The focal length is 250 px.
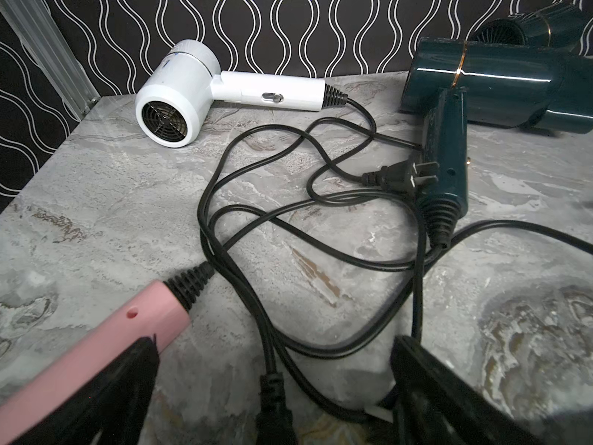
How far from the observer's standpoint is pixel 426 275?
17.7 centimetres

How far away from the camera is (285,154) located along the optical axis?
25.2 cm

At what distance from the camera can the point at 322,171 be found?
23.2 cm

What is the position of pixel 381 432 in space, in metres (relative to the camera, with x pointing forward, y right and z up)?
(0.129, 0.040, -0.094)

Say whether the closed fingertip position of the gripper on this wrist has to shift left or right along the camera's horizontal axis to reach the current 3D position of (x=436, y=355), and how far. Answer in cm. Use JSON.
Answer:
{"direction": "right", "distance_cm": 8.5}

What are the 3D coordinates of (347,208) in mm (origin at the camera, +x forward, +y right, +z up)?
(212, 41, 11)

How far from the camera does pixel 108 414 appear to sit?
6.7cm

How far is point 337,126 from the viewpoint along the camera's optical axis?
0.28 metres

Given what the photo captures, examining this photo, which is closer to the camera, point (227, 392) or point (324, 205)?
point (227, 392)

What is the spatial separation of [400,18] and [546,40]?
6.65 inches

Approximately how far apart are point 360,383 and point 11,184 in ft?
1.15

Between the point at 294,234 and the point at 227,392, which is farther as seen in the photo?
the point at 294,234

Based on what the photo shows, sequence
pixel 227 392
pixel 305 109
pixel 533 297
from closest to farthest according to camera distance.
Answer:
pixel 227 392, pixel 533 297, pixel 305 109

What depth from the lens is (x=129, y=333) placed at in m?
0.12

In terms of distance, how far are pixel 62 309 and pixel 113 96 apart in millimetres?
321

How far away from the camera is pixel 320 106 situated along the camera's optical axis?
282mm

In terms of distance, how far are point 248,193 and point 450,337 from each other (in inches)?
6.78

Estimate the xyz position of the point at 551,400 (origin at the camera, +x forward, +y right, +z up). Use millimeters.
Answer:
(138, 124, -81)

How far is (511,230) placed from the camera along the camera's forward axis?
0.20 metres

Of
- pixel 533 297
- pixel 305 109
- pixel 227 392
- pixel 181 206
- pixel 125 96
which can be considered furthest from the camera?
pixel 125 96

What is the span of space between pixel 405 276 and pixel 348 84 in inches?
10.64

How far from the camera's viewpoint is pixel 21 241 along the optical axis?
0.634 ft

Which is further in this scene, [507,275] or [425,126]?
[425,126]

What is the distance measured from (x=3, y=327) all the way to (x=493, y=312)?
1.029ft

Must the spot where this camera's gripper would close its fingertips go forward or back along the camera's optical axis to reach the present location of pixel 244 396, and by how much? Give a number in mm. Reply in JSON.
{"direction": "forward", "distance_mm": 37}

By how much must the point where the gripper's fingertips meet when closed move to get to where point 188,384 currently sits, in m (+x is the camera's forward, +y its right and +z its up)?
(0.039, -0.052, -0.038)

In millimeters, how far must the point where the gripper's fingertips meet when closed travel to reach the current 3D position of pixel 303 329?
60
